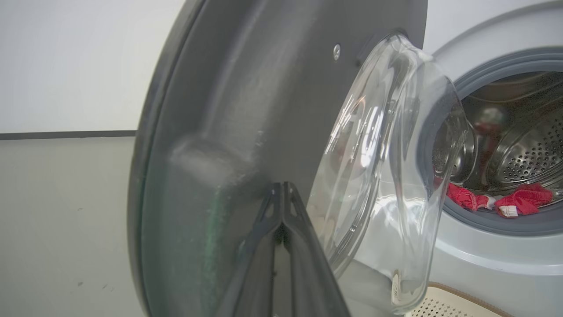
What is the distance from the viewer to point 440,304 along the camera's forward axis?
20.14 inches

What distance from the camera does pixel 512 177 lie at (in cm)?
64.5

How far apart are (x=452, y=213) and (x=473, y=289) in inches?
7.71

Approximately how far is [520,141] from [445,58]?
1.586 feet

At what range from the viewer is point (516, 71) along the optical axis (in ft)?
1.074

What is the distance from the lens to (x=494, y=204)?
1.488 feet

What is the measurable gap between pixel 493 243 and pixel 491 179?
1.187 ft

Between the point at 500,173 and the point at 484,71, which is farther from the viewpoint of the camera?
the point at 500,173

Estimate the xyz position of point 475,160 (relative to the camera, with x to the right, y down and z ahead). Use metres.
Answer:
(0.644, -0.031, 0.690)

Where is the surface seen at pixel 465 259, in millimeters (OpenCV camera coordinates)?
(414, 202, 466)

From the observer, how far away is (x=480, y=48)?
345mm

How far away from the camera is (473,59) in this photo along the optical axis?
1.166ft

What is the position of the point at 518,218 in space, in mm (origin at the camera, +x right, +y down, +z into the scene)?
(492, 100, 420)

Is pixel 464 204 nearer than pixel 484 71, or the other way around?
pixel 484 71

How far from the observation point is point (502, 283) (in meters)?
0.436

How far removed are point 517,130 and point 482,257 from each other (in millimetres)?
420

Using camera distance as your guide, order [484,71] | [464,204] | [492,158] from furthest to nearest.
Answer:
[492,158] > [464,204] > [484,71]

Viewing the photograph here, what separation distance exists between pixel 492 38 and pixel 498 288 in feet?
1.673

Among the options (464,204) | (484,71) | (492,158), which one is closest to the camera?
(484,71)

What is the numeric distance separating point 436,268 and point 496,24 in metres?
0.515

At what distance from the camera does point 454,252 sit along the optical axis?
480 millimetres

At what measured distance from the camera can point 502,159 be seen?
25.20 inches
